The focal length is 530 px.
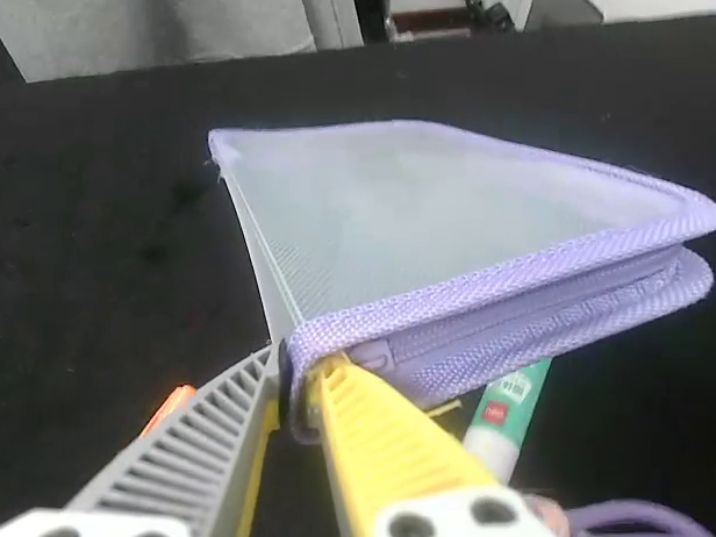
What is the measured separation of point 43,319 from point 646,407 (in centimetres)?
26.5

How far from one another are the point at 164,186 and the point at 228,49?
0.995 feet

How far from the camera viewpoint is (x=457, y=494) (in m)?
0.08

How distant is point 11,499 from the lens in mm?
197

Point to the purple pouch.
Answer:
(448, 219)

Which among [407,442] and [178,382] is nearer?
[407,442]

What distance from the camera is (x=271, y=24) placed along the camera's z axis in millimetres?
517

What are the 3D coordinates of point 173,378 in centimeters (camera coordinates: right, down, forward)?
(-7.9, 4.7, 22.5)

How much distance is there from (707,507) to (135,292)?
251mm

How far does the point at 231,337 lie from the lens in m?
0.24

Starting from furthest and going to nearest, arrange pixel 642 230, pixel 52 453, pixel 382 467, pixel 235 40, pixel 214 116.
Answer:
pixel 235 40
pixel 214 116
pixel 52 453
pixel 642 230
pixel 382 467

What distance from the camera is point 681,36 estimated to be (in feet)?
1.20

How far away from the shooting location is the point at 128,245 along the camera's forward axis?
10.43 inches

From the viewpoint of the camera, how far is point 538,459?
208 millimetres

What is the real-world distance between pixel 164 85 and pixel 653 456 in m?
0.33

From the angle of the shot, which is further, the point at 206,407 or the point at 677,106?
the point at 677,106

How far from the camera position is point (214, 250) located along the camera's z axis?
264mm

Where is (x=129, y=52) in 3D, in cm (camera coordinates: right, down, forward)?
(-22.3, -21.0, 50.6)
